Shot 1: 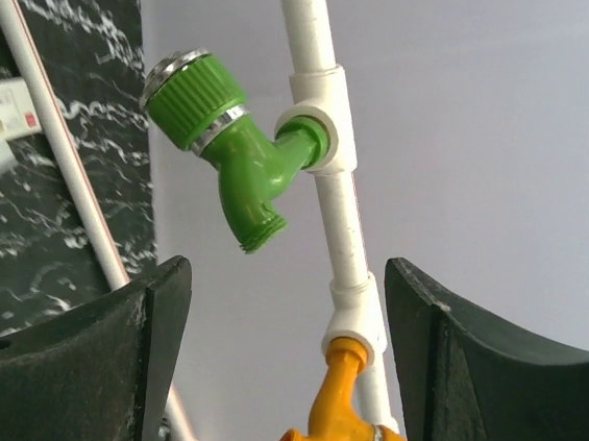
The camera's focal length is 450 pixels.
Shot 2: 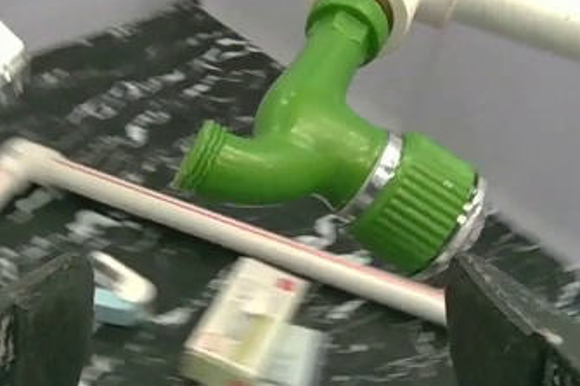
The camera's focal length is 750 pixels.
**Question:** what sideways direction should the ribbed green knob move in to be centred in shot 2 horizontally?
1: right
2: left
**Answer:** 2

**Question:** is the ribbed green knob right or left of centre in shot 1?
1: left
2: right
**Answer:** 1

